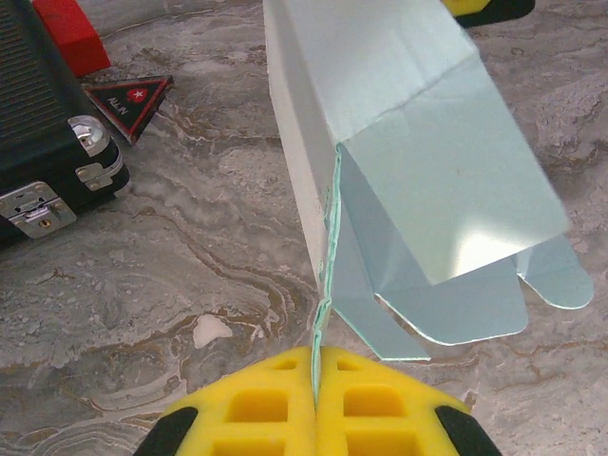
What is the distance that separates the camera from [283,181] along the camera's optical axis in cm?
26.4

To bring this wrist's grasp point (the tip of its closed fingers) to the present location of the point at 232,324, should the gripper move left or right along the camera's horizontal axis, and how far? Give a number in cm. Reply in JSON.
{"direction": "left", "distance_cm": 4.6}

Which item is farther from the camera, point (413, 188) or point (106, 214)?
point (106, 214)

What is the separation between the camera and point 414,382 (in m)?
0.072

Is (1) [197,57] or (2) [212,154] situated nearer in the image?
(2) [212,154]

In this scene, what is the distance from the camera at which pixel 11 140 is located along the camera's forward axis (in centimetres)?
18.4

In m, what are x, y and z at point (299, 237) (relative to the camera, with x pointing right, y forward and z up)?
(-0.006, 0.246, -0.006)

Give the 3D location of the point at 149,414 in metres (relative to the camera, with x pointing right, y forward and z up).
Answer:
(-0.082, 0.191, -0.096)

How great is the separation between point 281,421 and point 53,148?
0.188 m

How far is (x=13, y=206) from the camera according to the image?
19.2 centimetres

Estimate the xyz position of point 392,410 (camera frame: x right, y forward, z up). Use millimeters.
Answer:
(16, 69, -34)

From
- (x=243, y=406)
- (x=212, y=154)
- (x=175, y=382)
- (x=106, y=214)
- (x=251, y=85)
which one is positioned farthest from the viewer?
(x=251, y=85)

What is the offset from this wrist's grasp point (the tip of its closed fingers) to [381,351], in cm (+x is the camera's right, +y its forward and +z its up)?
(3.9, 11.2, -3.2)

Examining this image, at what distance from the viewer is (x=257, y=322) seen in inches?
8.57

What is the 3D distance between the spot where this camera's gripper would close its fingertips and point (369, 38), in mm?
84

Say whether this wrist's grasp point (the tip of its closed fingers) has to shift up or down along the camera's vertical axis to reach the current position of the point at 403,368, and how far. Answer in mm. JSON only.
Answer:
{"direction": "down", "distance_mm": 45}

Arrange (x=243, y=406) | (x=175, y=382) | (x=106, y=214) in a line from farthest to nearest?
(x=106, y=214) → (x=175, y=382) → (x=243, y=406)

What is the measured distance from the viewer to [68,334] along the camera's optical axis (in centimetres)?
20.5

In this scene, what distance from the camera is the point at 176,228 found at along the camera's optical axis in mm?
241

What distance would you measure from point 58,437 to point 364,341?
16.3 centimetres

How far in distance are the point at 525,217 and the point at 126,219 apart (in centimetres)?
23.1

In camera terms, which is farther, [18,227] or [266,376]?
[18,227]

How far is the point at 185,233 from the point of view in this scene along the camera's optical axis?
0.788 ft

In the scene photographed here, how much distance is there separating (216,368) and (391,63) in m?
0.179

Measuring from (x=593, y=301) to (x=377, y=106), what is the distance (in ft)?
0.795

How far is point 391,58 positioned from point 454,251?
48 mm

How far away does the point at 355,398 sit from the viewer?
0.234ft
